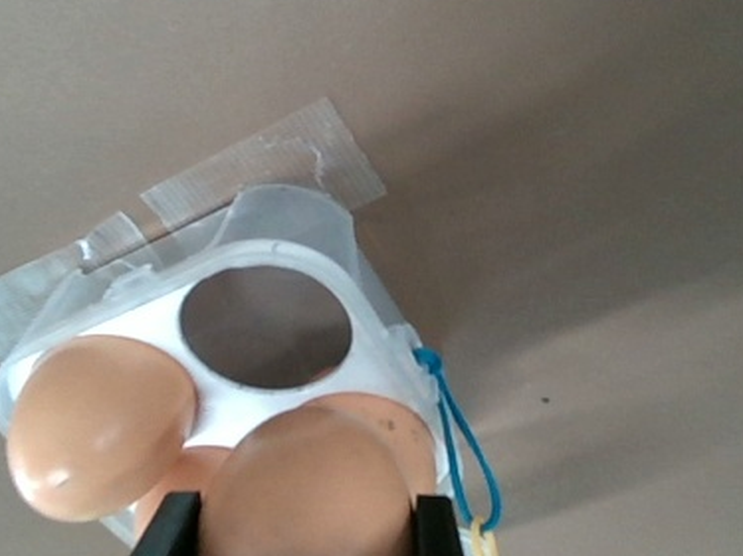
grip width for the egg at (107, 404) ... 0.039 meters
